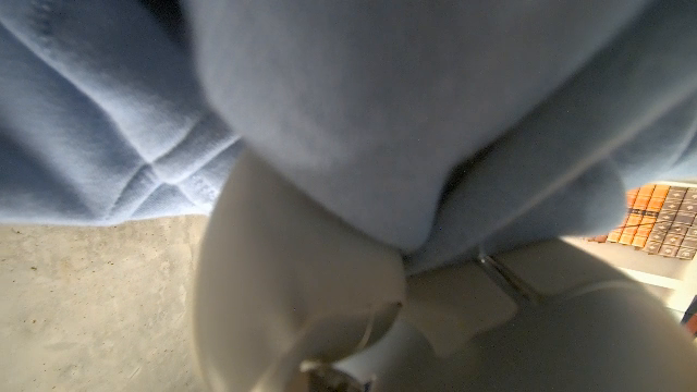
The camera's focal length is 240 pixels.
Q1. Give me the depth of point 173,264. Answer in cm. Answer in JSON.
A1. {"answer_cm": 91.1}

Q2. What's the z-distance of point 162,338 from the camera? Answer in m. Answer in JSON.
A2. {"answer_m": 0.921}

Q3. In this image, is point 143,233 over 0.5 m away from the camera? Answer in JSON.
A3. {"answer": true}

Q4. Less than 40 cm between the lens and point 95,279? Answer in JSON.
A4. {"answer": false}

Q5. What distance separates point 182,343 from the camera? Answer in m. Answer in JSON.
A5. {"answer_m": 0.997}

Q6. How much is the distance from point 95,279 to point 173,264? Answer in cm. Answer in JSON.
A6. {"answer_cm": 21.7}

